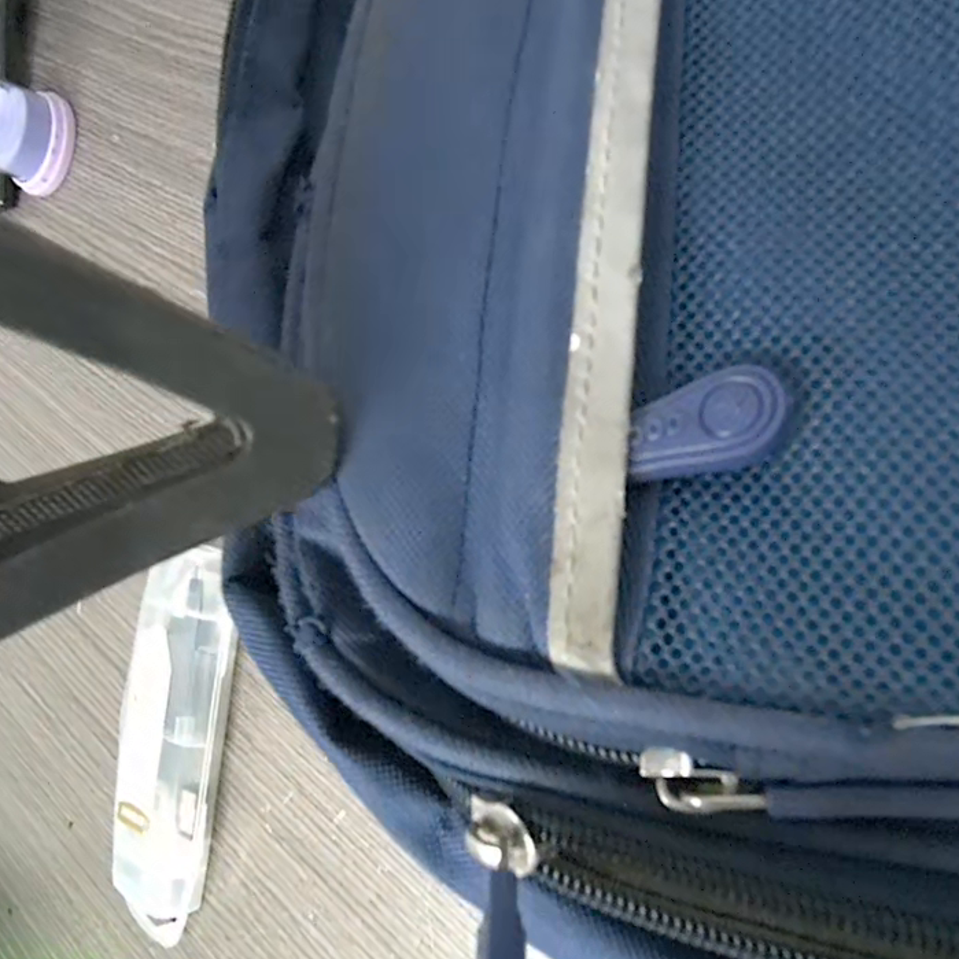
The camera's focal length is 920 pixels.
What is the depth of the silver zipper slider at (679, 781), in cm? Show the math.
True size ≈ 1.6 cm
Endpoints: (639, 764), (749, 812)
Apparent size = √((749 − 639)² + (812 − 764)²) = 120 px
Depth = focal length × true size / apparent size = 920 × 1.6 / 120 = 12.3 cm
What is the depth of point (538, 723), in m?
0.136
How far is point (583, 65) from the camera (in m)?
0.138
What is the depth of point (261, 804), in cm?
33.5
